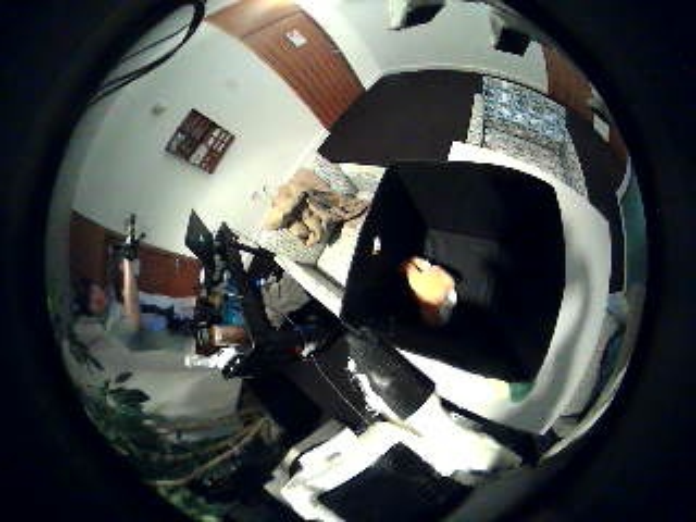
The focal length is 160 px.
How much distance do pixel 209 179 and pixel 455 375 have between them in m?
2.531

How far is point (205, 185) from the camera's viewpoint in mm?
1464

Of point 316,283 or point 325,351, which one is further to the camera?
point 325,351

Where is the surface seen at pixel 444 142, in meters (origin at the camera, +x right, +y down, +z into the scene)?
(1.010, -1.164, 1.272)

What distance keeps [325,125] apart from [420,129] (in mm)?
1549

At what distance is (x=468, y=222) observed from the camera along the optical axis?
32.7cm

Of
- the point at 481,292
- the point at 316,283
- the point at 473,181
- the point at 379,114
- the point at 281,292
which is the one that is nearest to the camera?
the point at 473,181

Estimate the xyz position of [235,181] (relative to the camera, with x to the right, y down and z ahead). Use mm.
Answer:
(-1372, -961, 1721)

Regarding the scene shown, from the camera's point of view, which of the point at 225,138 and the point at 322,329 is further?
the point at 225,138

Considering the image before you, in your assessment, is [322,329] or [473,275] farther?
[322,329]

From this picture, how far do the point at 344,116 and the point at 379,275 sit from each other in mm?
3041

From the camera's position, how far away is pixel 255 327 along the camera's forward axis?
635 millimetres

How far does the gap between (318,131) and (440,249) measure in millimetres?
2718

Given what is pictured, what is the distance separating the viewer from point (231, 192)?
5.722 feet

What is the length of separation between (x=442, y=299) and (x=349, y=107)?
3.338m

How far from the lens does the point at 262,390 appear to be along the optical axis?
1.039 m

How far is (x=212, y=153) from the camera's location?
1298 mm

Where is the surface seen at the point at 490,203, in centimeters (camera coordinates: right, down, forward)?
(26.9, -10.0, 23.0)

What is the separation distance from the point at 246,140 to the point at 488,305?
254.7cm

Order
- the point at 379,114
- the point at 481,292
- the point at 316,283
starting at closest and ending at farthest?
the point at 481,292
the point at 316,283
the point at 379,114

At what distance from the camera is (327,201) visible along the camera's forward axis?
872 mm

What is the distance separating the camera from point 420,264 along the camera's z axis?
36.2cm

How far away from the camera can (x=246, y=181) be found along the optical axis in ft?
6.000
